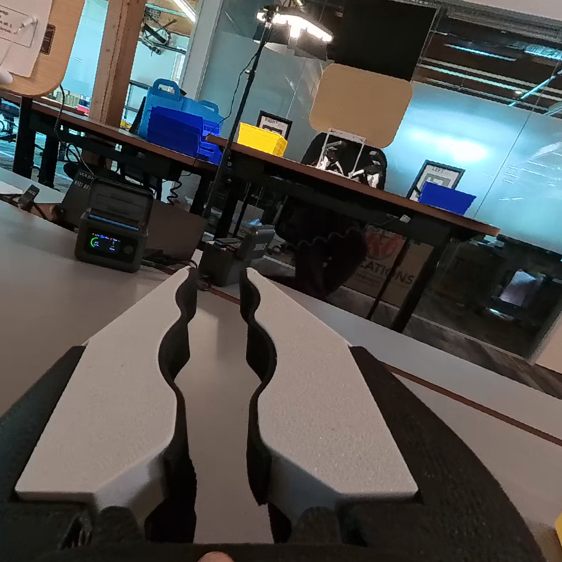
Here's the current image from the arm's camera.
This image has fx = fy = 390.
Tell me the distance between the camera and pixel 106,167.
Answer: 2.63 m
farther from camera: pixel 520,254 or pixel 160,250?
Answer: pixel 520,254
Give me the range from the camera to pixel 4,363.
Answer: 0.22 m
Pixel 486,165 — depth?
Answer: 3.67 m
Compute the depth of pixel 522,223 in camera coordinates.
Answer: 3.70 m
